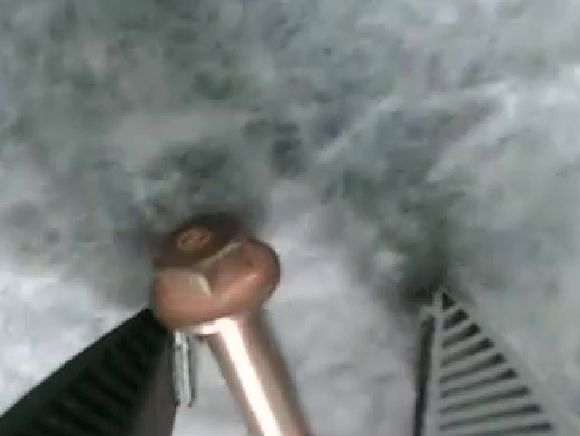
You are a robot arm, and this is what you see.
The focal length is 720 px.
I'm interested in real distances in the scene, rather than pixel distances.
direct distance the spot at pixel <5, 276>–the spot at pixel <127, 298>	2.0 cm
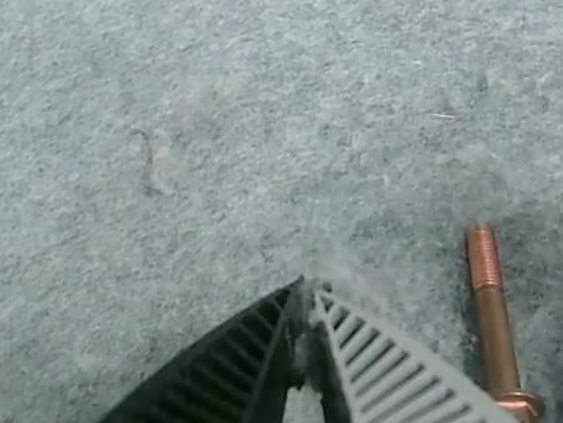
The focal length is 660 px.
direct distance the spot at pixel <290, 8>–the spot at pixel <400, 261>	17.7 cm
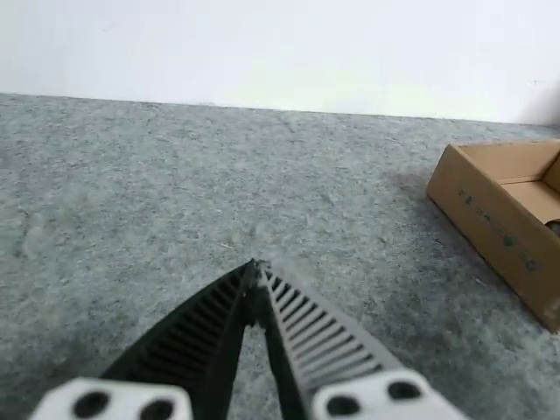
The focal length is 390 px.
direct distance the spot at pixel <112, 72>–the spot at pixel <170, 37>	6.9 cm
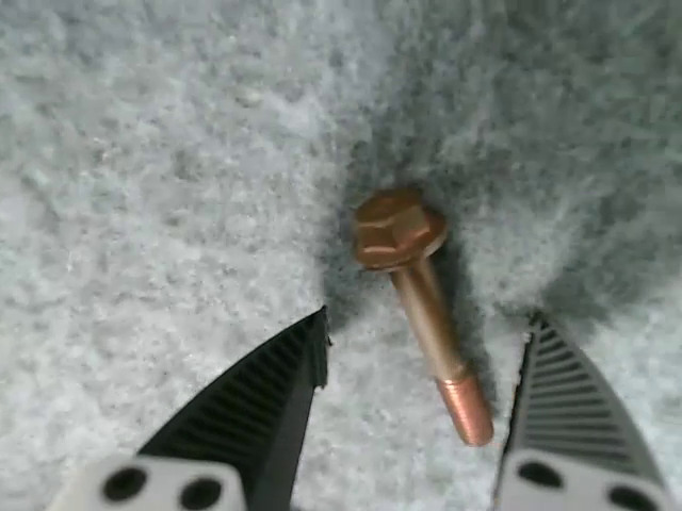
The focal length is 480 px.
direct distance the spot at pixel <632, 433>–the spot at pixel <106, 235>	11.5 cm
